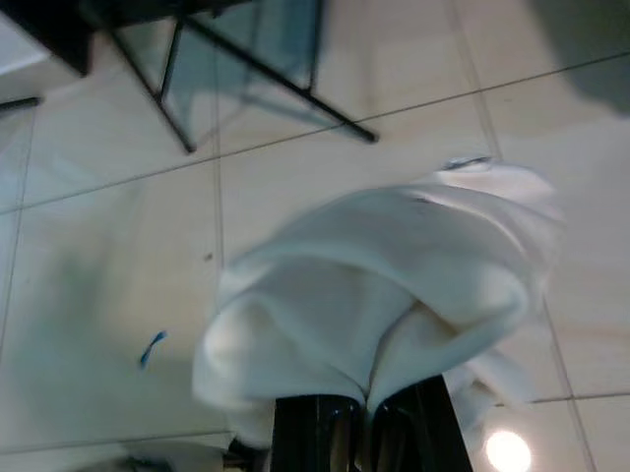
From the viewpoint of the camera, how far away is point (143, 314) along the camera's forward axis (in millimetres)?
840

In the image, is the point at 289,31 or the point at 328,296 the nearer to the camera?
the point at 328,296

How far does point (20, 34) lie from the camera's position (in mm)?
1031

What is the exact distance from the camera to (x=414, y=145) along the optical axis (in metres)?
0.80

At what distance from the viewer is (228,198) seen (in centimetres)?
87.4

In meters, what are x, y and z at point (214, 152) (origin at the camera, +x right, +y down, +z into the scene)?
(-0.228, -0.174, 0.919)

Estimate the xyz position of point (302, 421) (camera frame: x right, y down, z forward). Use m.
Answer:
(-0.002, 0.031, 0.065)

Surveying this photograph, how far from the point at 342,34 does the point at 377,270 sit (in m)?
0.95

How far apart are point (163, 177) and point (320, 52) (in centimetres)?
46.4

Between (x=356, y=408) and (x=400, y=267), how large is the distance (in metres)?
0.03

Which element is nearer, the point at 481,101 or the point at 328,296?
the point at 328,296

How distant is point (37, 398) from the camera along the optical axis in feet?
2.79

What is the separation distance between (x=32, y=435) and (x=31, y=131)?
0.77 m

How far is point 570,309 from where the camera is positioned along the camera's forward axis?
62.8 centimetres

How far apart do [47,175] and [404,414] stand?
1200 millimetres

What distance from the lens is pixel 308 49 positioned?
93.0 centimetres

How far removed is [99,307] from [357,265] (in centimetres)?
93.2

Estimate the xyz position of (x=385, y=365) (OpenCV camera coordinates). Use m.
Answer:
(0.013, 0.024, 0.070)

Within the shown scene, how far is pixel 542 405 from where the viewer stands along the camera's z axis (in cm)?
59.9

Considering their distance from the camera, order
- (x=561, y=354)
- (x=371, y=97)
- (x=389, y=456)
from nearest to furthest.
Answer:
(x=389, y=456)
(x=561, y=354)
(x=371, y=97)

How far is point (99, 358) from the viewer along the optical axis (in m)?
0.84

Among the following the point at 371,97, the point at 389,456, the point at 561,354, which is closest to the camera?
the point at 389,456

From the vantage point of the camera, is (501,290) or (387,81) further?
(387,81)
